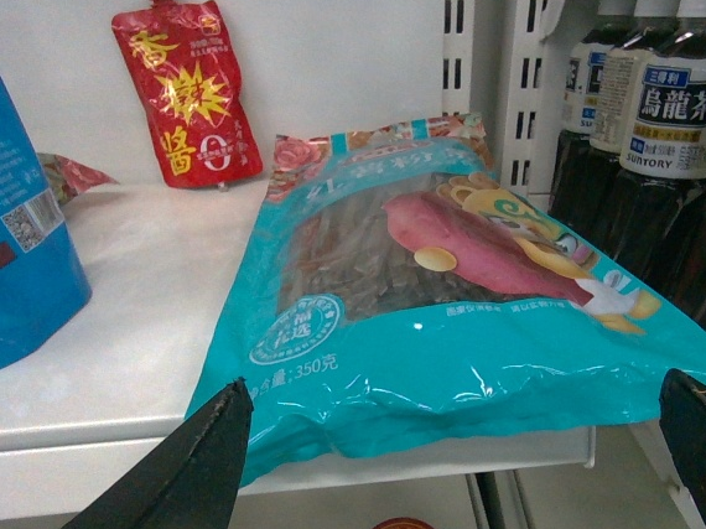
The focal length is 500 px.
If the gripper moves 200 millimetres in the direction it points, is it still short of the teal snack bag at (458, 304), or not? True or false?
false
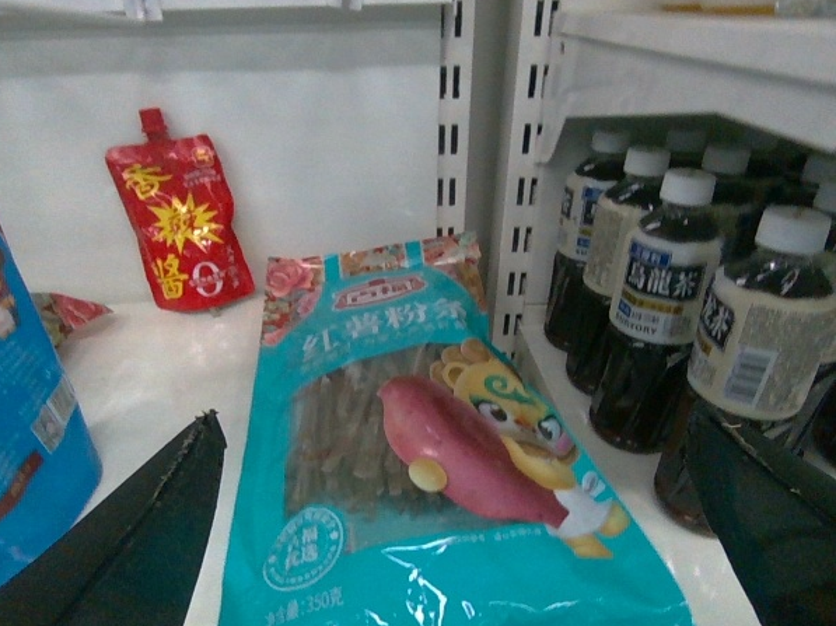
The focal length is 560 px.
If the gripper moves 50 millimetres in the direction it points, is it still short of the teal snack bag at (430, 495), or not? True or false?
true
